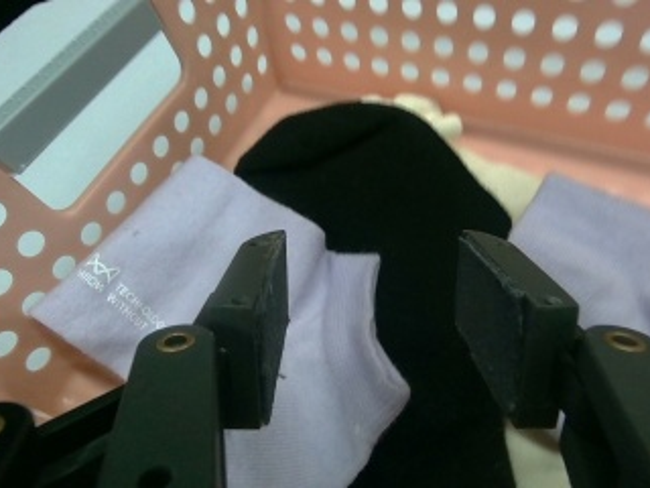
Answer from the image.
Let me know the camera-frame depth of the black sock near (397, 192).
Close to 162 mm.

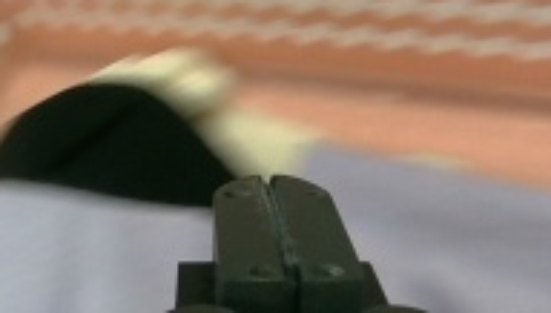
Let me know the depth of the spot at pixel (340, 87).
Close to 239 mm.

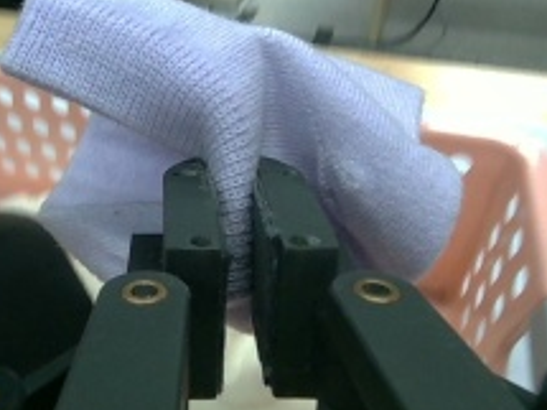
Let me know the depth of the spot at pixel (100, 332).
Close to 62 mm.

